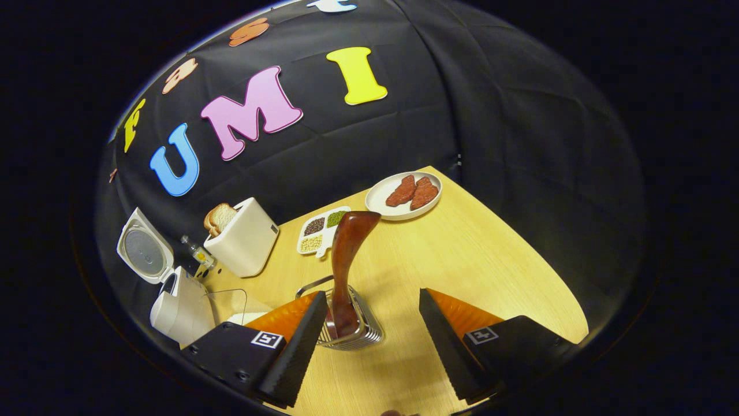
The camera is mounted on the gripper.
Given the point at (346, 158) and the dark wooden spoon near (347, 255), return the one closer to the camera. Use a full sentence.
The nearer to the camera, of the point at (346, 158) and the dark wooden spoon near (347, 255), is the dark wooden spoon near (347, 255).
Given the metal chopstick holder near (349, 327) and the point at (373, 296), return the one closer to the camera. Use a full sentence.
The nearer to the camera, of the metal chopstick holder near (349, 327) and the point at (373, 296), is the metal chopstick holder near (349, 327).
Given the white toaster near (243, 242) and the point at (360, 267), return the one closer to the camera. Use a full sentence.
The nearer to the camera, of the white toaster near (243, 242) and the point at (360, 267), is the point at (360, 267).
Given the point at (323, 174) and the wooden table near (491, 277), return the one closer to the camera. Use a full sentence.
The nearer to the camera, of the point at (323, 174) and the wooden table near (491, 277), is the wooden table near (491, 277).
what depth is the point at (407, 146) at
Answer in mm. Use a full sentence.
The z-distance from the camera to the point at (407, 146) is 669 millimeters.
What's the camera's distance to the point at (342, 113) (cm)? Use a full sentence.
The estimated depth of the point at (342, 113) from the camera is 55.6 centimeters.
